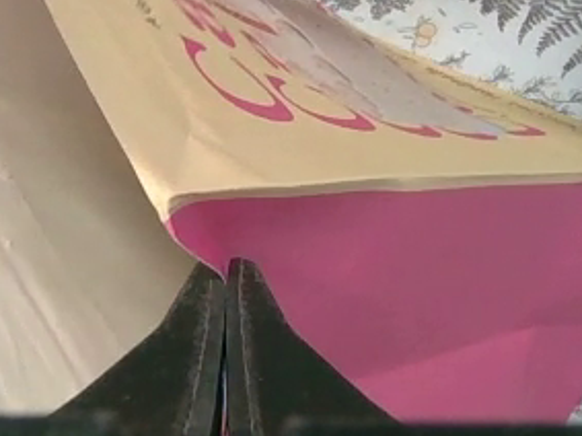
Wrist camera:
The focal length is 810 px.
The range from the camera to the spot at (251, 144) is 15.4 cm.
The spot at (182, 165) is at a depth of 13.6 cm.
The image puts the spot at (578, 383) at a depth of 35.1 cm.
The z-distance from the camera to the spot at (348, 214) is 17.5 cm.
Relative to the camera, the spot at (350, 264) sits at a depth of 18.4 cm.
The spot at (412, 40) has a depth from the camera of 45.5 cm.
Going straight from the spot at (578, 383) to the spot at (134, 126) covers 27.2 cm.
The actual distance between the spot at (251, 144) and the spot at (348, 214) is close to 3.2 cm.
